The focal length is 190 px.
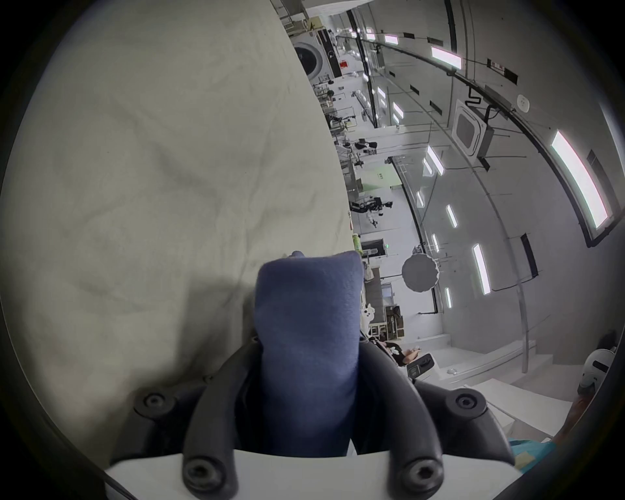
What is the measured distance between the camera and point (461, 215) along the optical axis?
18.793ft

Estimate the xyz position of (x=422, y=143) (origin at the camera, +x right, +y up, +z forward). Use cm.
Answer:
(454.3, 443.5, 593.0)

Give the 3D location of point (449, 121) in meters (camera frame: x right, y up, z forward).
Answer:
(5.485, 5.197, 4.830)

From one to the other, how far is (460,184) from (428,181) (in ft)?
8.38

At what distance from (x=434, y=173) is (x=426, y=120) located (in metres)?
2.69

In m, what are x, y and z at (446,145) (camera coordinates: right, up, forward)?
(5.762, 4.510, 5.750)

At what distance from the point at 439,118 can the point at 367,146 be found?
4.91 meters

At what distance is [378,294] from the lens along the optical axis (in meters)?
3.46

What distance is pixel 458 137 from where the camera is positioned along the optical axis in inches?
106.35

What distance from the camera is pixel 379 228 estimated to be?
505.4 centimetres

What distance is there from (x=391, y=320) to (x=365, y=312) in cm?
824.0

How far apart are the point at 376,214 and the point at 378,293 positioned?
237.3cm

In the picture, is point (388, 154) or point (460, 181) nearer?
point (460, 181)

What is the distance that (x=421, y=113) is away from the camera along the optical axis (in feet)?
18.25

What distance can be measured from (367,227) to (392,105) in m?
6.18

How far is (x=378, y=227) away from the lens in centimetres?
503.4

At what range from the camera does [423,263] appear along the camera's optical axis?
340.8 centimetres

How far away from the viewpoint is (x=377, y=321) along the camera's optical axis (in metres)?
3.38

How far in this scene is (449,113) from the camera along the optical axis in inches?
178.29
